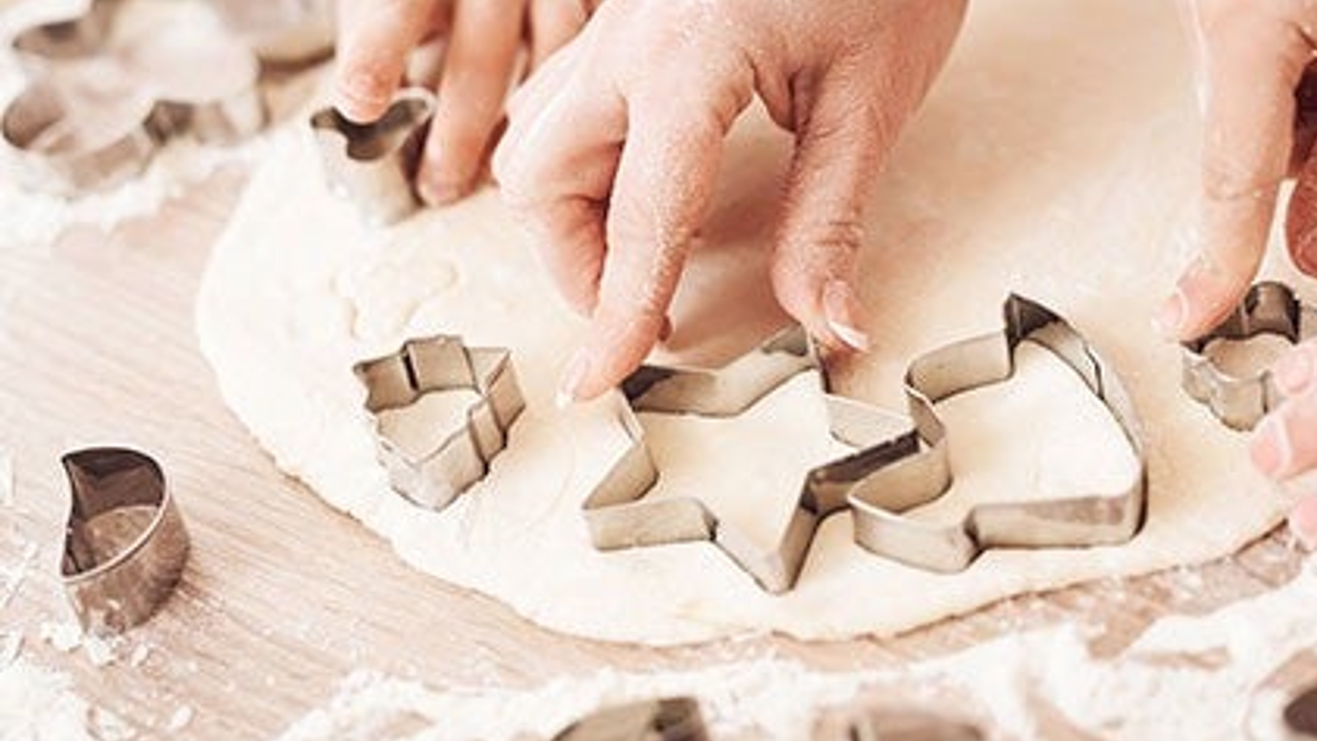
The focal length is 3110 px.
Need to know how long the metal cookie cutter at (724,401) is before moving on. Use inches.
2.8 inches
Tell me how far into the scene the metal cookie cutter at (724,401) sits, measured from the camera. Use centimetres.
70.4 centimetres
